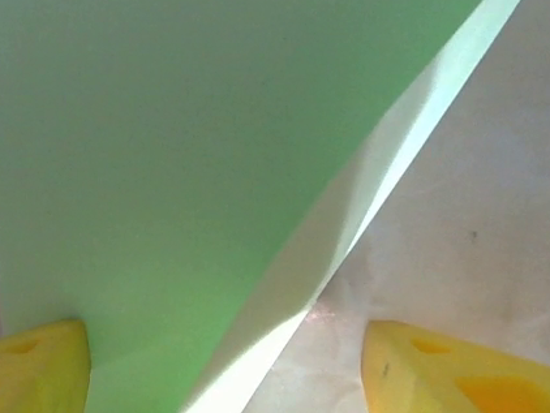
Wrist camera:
Sideways adjustment for the paper at [159, 123]?
0.012 metres to the left
I need the approach-axis distance from the fingertips to the paper at [159, 123].
~0.015 metres
